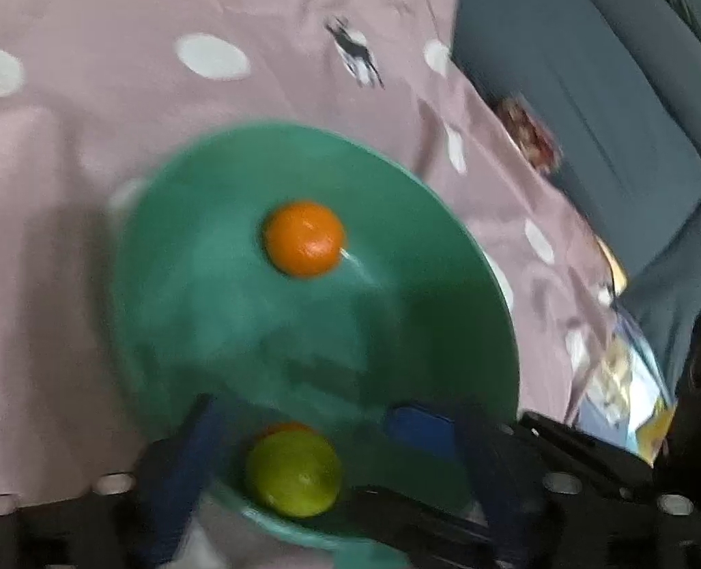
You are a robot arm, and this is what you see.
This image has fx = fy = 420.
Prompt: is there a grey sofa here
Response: yes

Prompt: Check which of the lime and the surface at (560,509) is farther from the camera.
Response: the lime

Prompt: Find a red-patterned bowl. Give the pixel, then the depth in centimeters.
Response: I can't answer that: there isn't a red-patterned bowl in the photo.

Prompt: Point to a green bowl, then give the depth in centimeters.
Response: (379,316), 28 cm

